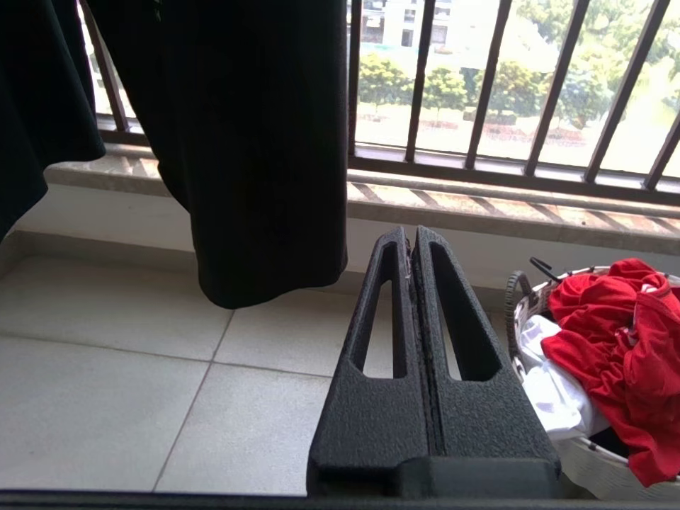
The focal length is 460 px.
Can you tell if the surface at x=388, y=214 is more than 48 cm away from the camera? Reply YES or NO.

YES

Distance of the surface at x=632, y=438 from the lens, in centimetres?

47.3

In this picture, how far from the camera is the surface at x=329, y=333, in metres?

1.035

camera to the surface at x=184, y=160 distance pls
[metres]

0.348

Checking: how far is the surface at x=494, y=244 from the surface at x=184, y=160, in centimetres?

76.0

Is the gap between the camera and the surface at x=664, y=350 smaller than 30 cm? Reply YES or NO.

NO

